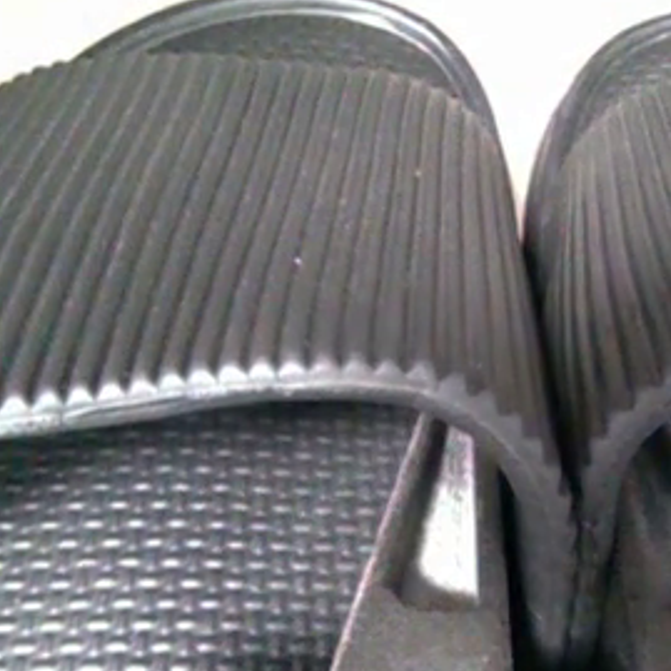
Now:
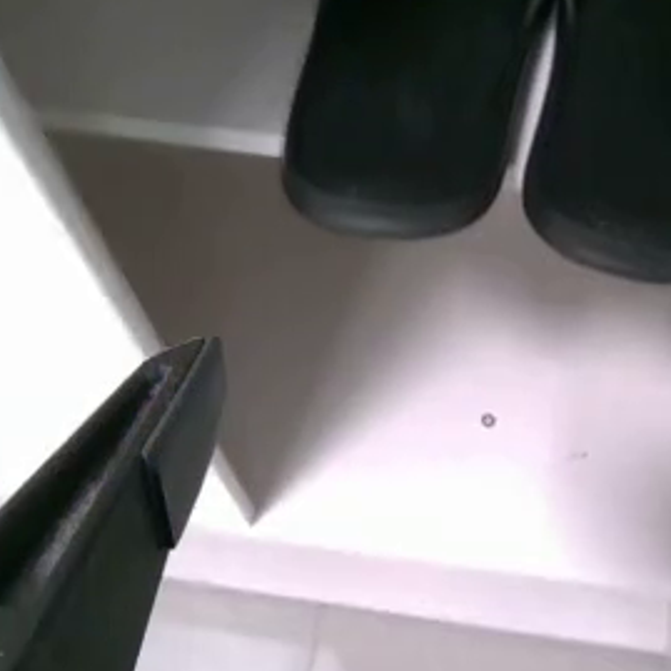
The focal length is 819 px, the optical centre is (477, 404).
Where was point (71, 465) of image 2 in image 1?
on the gripper
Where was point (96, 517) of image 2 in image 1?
on the gripper
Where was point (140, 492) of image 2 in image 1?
on the gripper
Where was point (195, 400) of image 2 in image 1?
on the gripper
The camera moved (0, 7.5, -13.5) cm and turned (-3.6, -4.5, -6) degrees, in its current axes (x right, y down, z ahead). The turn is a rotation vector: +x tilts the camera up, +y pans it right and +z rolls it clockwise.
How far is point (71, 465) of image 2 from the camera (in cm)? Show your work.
Same point in image 1: it moves with the camera, so can't triangulate
Depth by eye ≈ 9.3 cm
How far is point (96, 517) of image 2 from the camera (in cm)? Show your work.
Same point in image 1: it moves with the camera, so can't triangulate
Depth by eye ≈ 8.7 cm
